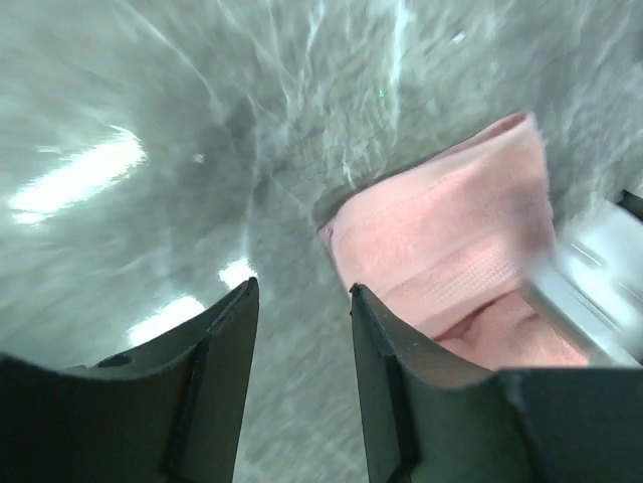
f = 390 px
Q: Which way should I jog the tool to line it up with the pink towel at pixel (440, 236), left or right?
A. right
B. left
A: A. right
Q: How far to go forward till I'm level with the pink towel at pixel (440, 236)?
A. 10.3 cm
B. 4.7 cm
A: A. 10.3 cm
